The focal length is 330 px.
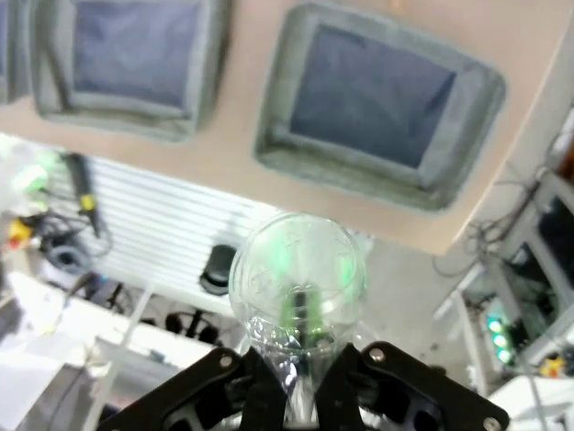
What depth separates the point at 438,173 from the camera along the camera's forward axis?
1.522 ft

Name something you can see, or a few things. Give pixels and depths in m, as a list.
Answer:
- cup [298, 271]: 0.117 m

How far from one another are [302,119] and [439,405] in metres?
0.427

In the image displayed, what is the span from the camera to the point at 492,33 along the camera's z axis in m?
0.352

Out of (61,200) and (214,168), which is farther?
(61,200)

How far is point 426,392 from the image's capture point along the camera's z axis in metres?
0.082

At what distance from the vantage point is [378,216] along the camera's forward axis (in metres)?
0.544

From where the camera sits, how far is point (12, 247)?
0.820 meters

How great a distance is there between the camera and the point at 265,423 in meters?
0.075

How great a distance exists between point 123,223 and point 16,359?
650 millimetres

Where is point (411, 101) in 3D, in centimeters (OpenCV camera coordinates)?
(17.2, -15.7, 42.6)

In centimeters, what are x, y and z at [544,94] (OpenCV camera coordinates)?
(113.9, -54.5, 111.0)

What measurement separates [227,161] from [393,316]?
177.1cm

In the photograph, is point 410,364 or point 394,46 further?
point 394,46

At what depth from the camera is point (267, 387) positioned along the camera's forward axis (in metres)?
0.089

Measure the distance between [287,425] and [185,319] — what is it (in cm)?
96.2

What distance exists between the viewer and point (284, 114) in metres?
0.454

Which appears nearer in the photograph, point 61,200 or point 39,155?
point 39,155
